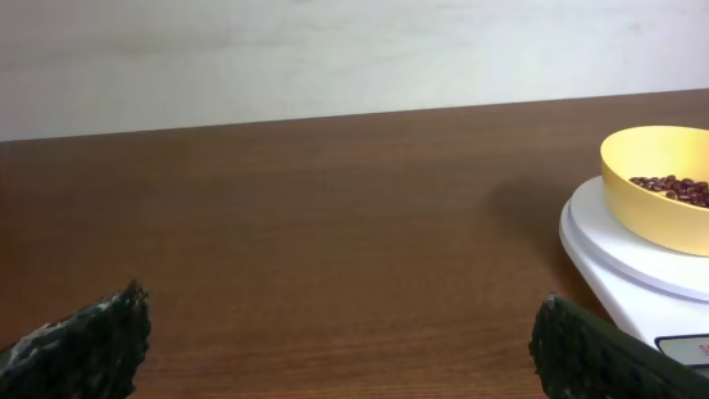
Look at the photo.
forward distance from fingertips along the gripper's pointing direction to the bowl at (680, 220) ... 5.9in
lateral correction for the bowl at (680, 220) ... right
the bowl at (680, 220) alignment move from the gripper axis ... right 8.3in, then down 2.8in
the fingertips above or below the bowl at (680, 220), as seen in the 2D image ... below
